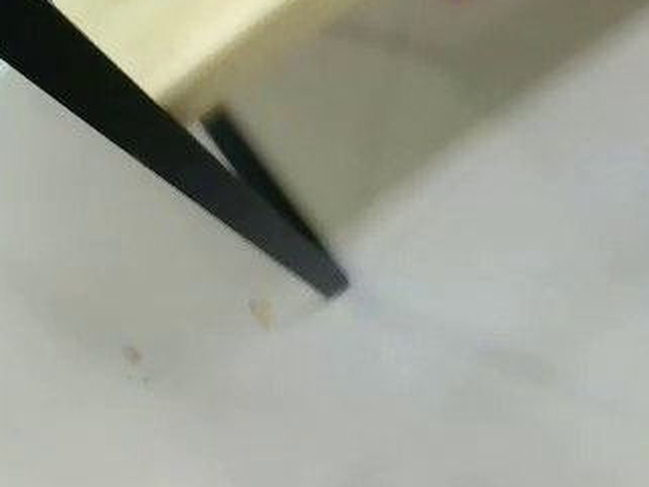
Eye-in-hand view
Q: Estimate the true distance between the surface at [383, 118] and the surface at [601, 100]. Use meters. Return JSON.
A: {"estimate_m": 0.09}
Q: Can you tell how far the surface at [635, 391] is from the camera, in meters? Return JSON.
A: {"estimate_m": 0.25}
Q: What depth does the camera see the surface at [314, 378] at, in meters? Return JSON.
A: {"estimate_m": 0.28}
Q: Could you tell me how far apart the surface at [500, 259] and the surface at [635, 391] really are, in meters? Return JSON.
A: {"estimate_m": 0.07}
